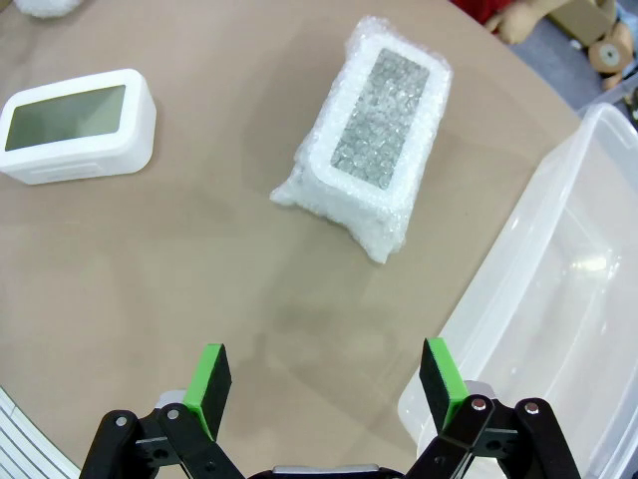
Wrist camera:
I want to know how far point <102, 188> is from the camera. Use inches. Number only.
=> 9.8
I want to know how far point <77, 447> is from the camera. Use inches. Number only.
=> 8.5
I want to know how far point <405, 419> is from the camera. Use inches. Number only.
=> 9.5
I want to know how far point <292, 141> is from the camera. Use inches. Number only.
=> 10.9
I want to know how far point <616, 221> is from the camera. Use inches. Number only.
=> 11.4
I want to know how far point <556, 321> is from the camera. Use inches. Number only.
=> 11.5
